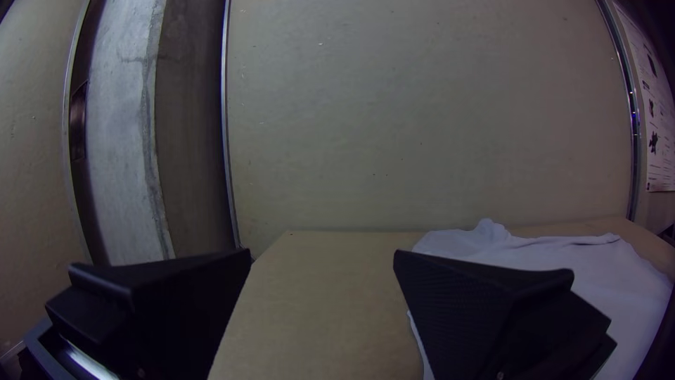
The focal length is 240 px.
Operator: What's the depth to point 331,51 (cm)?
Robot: About 51.8 cm
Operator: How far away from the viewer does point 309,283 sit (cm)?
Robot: About 36.0 cm
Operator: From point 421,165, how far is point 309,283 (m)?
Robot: About 0.367 m
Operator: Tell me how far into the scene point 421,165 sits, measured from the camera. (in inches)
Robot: About 20.9 in
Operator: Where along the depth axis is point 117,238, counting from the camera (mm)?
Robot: About 531 mm
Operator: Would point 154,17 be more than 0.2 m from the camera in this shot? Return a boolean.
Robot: True
